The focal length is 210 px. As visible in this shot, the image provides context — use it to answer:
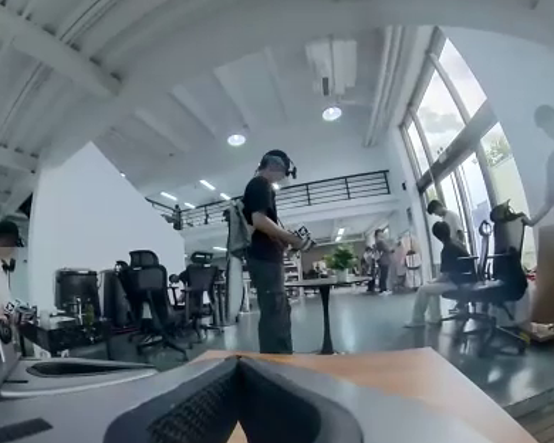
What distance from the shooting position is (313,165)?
689.4 cm

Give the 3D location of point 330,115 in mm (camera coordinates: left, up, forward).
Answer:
(-1466, 2854, 5666)

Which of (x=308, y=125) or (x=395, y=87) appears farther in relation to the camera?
(x=308, y=125)

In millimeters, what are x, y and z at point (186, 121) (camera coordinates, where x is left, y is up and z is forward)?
(2633, 3138, 6019)

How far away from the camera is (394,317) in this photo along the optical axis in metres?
2.85

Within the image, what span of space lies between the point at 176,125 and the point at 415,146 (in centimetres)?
672.8

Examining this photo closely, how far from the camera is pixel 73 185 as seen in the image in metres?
2.45

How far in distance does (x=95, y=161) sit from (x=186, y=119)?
350.5cm

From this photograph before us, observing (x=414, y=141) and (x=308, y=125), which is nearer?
(x=414, y=141)

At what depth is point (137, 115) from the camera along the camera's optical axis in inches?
197.74

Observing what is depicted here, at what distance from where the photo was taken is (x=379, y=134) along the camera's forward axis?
6265 mm

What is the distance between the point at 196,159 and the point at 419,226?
7.14 meters

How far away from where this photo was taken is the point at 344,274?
5.230ft

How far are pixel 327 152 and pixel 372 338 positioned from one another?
5.88 m

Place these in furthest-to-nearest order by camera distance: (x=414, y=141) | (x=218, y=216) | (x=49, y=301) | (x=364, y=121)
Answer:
(x=218, y=216)
(x=364, y=121)
(x=414, y=141)
(x=49, y=301)

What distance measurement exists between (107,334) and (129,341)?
1.55m

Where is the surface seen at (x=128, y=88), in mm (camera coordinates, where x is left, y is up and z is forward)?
(1194, 1188, 1456)

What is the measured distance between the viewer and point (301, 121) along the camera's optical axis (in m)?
6.74

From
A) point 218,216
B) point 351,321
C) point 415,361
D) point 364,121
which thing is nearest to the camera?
point 415,361

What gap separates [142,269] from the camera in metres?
1.72

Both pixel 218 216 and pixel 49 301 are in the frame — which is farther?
pixel 218 216

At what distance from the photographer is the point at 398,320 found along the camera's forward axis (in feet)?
8.83

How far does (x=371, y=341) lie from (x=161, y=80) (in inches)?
124.58
